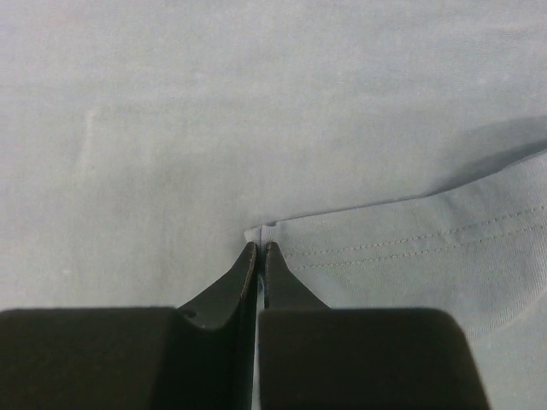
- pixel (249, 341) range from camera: 3.6 in
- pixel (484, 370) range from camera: 6.1 in
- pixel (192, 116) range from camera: 6.2 in
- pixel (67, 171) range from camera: 6.4 in
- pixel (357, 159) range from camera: 6.0 in
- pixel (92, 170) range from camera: 6.3 in
